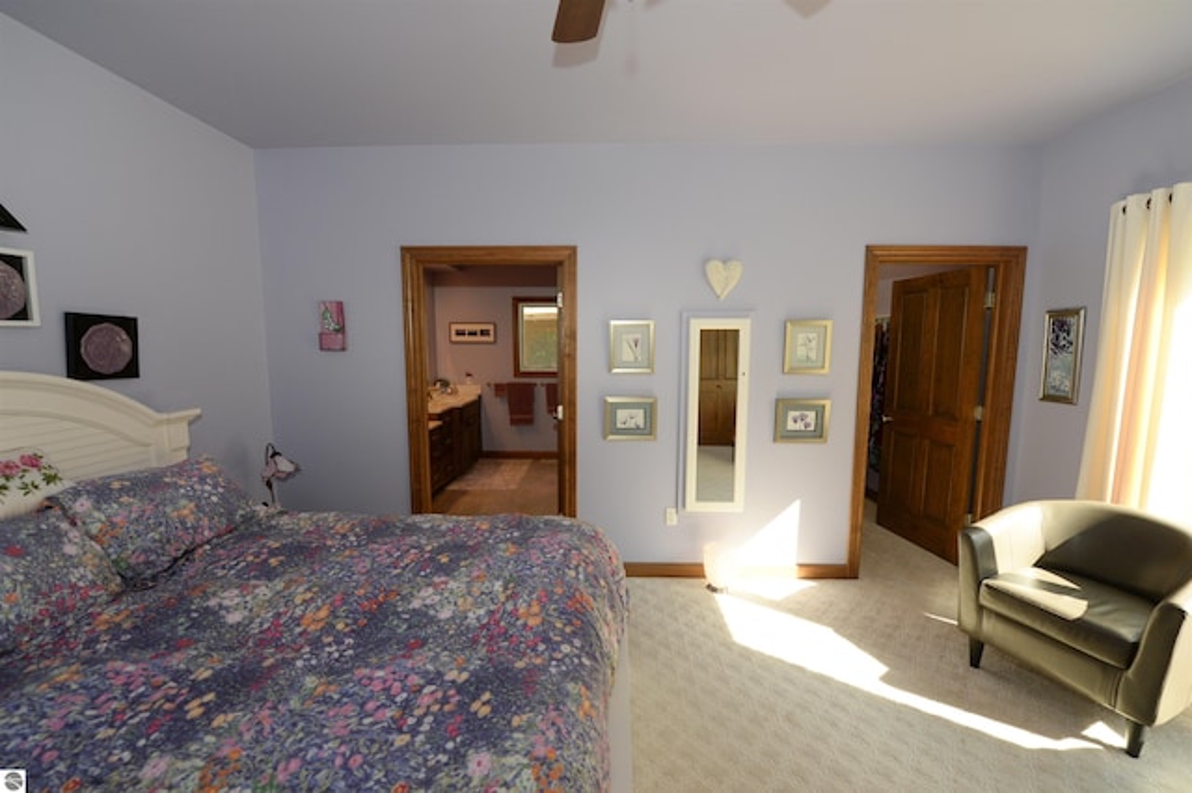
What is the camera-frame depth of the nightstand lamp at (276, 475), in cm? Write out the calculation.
Opposite edges: (272, 443), (272, 507)
Real span parallel to the image plane ≈ 37.1 cm
Span in pixels = 507 − 443 = 64 px
Focal length ≈ 490 px
Distance = focal length × real span ÷ span in pixels = 490 × 37.1 ÷ 64 = 284.0 cm
